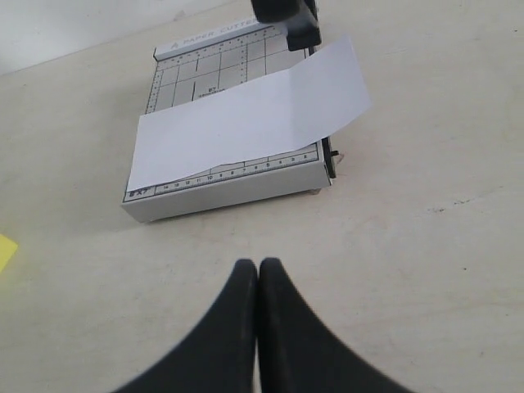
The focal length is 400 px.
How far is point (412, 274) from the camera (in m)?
0.269
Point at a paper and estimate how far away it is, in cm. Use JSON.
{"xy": [277, 114], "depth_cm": 35.0}
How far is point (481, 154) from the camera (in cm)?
30.6
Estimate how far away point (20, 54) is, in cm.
66.5
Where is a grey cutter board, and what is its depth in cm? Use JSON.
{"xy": [199, 65], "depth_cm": 43.8}
